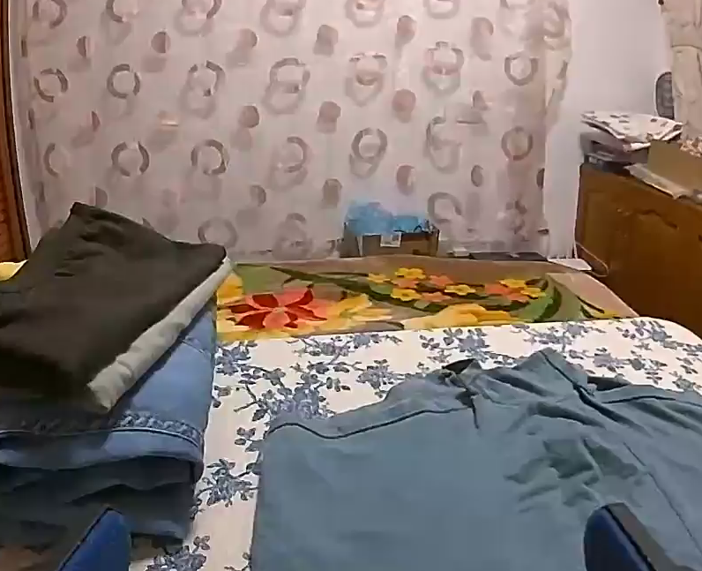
**Give the depth of the point at <378, 259> relative to the camera. [meters] Return JSON.**
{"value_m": 1.56}

**What's the depth of the bright flowered blanket at pixel <405, 293> in this frame? [meters] Return JSON.**
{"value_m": 1.32}

**Estimate how far the bright flowered blanket at pixel <405, 293> lies from the point at <223, 475> in the physical scene. [meters] Return JSON.**
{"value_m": 1.02}

**What's the depth of the point at <134, 207> in this frame? [meters] Return JSON.**
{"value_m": 2.09}

